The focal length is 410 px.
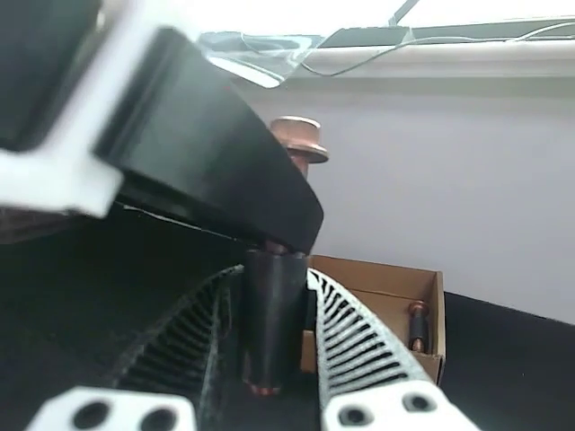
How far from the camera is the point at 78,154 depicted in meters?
0.063

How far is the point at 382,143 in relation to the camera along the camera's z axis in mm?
487

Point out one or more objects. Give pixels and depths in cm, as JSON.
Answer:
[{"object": "sleeve", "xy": [269, 349], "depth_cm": 12.0}]

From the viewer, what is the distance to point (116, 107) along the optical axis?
0.065m

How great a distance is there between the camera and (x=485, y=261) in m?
0.455

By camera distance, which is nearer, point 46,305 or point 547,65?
point 547,65

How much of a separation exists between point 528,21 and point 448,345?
32.8cm

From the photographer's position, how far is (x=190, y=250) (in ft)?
2.238

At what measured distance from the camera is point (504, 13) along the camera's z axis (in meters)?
0.415

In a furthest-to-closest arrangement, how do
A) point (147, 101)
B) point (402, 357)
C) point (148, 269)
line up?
point (148, 269) > point (402, 357) > point (147, 101)

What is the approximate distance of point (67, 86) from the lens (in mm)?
63

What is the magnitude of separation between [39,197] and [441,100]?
0.448m

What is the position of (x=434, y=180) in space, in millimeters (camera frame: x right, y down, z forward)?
(172, -36, 465)

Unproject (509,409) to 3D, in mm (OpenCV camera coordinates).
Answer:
(179, 155, 322)

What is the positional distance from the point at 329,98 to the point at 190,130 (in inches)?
18.01

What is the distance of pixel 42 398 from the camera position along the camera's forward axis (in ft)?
1.171

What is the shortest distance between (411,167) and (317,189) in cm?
13.0

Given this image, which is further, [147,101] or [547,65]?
[547,65]
